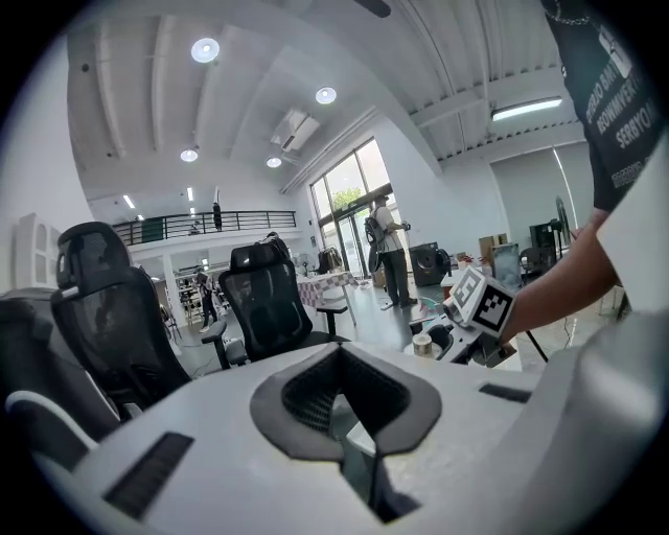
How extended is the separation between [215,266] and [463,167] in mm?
8065

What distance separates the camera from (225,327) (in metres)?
0.666

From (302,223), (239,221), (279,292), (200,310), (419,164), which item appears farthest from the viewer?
(302,223)

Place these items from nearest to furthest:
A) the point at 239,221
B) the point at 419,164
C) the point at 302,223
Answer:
the point at 419,164 < the point at 239,221 < the point at 302,223

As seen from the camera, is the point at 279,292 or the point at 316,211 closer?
the point at 279,292

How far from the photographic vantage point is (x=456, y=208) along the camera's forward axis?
3.013 meters

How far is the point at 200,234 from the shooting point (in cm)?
430.4

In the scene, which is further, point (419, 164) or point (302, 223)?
point (302, 223)

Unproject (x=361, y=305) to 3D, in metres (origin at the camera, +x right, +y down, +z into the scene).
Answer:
(0.479, 0.752, 2.969)

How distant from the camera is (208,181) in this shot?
458.5 cm

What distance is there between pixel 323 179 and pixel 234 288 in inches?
238.04

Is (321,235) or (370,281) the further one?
(321,235)

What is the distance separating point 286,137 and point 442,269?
5.409m

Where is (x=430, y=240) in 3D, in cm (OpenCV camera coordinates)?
(232.9, -64.3, 356.7)

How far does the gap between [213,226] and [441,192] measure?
714.4 centimetres

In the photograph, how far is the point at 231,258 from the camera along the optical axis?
0.903 m

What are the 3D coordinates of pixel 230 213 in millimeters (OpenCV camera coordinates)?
(-4002, -2012, 5178)

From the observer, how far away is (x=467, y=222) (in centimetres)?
291.3

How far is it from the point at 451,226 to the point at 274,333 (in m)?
4.060

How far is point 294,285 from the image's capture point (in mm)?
1123

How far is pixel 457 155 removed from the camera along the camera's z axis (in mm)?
2655

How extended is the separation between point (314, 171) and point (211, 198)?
13.349 ft

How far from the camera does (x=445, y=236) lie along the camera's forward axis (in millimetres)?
3304
